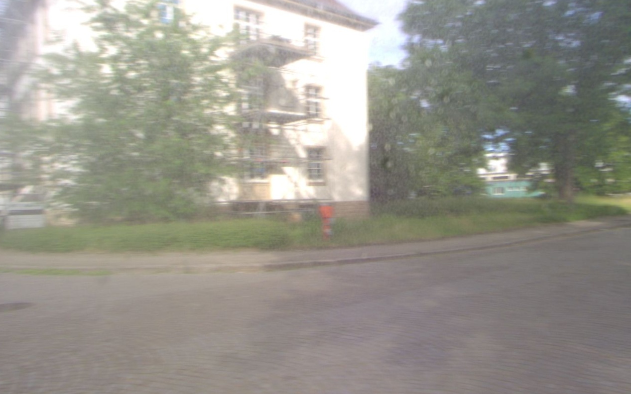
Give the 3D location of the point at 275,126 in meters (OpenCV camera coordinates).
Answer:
(-2.19, -3.74, 27.17)

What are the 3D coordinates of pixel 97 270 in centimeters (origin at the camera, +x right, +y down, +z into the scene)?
(-509, 167, 1179)

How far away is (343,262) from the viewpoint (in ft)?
39.0

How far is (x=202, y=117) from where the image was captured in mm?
16491

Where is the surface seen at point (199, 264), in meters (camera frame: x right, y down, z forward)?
(-2.68, 1.52, 11.58)

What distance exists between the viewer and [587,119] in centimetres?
2288

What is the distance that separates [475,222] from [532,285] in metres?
11.0

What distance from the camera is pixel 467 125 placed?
73.2ft

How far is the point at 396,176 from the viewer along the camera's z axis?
43.4 metres

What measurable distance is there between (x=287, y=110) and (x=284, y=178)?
143 inches

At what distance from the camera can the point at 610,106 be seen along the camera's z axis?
24.6 meters

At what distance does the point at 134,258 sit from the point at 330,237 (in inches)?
219

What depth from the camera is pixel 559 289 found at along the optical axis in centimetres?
709

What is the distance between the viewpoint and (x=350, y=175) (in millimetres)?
30508

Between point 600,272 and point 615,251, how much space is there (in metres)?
3.12

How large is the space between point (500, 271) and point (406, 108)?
1546 cm

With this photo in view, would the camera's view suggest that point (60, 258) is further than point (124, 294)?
Yes

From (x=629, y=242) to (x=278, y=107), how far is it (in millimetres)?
18955

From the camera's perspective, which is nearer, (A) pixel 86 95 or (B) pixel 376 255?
(B) pixel 376 255

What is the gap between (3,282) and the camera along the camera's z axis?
10018 millimetres

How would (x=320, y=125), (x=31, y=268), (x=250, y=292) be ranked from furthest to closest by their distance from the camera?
(x=320, y=125)
(x=31, y=268)
(x=250, y=292)

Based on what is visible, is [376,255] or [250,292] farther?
[376,255]

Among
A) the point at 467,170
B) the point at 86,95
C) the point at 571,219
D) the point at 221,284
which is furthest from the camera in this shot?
the point at 467,170
